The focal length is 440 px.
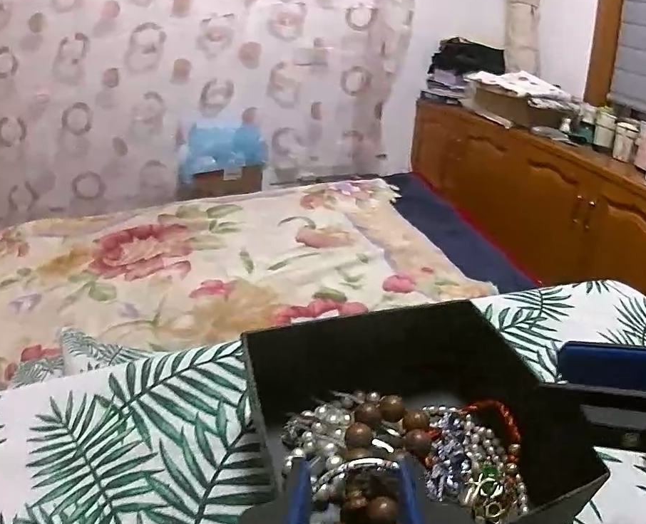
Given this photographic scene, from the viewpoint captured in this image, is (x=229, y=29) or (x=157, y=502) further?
(x=229, y=29)

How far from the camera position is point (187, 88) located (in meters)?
1.79

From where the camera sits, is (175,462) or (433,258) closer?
(175,462)

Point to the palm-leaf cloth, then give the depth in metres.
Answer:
(72, 483), 0.181 metres

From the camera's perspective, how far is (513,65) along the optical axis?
72.55 inches

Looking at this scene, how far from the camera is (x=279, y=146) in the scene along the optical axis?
2040 millimetres

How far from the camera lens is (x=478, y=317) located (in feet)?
0.73

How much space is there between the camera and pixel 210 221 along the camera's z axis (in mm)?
1171

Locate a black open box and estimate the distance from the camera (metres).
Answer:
(357,353), 0.224 metres

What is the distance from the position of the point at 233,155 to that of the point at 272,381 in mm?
1802

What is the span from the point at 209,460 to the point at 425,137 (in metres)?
2.18

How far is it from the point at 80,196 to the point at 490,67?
197.2cm

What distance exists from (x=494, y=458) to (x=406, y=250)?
891 mm

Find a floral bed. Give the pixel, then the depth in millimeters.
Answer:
(186,260), 995 millimeters

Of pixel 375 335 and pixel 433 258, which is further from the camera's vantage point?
pixel 433 258

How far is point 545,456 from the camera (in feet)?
0.56

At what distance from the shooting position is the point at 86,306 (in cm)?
81.8

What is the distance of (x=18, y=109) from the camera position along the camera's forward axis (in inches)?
59.06

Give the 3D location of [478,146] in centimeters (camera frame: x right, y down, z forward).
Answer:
(65.5, -52.9, 178.9)

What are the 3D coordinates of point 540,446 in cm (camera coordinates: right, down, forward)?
(10.3, 8.3, 17.4)
